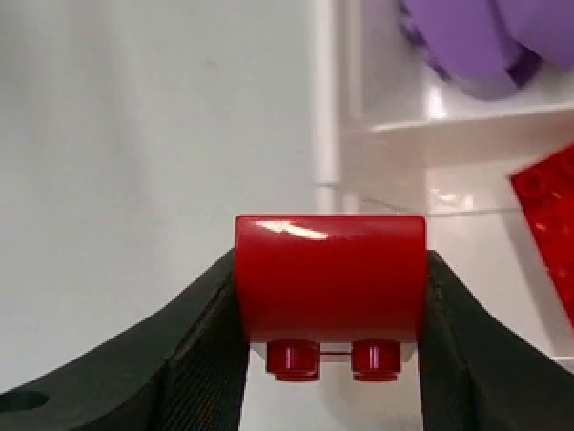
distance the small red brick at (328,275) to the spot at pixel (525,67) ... 18.1 centimetres
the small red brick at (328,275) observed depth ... 12.5 centimetres
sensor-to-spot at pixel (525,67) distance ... 27.2 centimetres
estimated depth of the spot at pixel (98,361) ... 9.5 centimetres
